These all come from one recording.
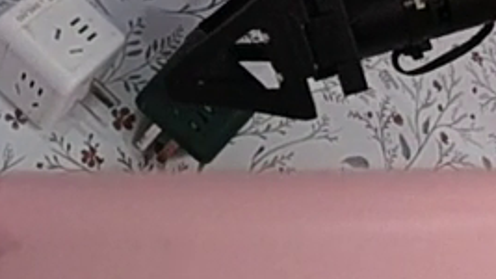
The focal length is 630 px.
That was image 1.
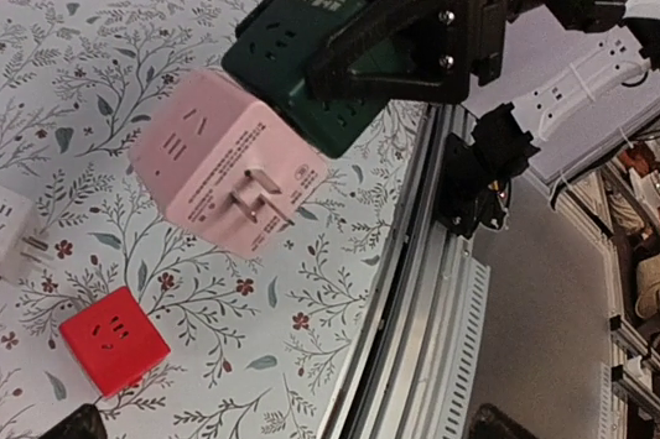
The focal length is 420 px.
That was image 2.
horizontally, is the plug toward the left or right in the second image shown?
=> Left.
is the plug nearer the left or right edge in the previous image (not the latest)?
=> Left.
